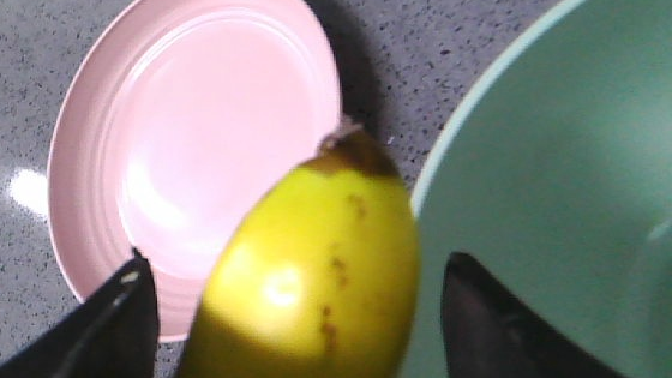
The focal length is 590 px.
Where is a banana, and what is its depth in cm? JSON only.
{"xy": [300, 333], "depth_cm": 8.9}
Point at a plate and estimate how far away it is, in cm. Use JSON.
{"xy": [204, 93], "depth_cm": 32.7}
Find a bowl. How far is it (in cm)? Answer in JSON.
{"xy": [545, 180], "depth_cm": 17.0}
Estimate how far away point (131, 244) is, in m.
0.32
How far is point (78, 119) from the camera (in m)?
0.35
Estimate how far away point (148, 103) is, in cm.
34.9
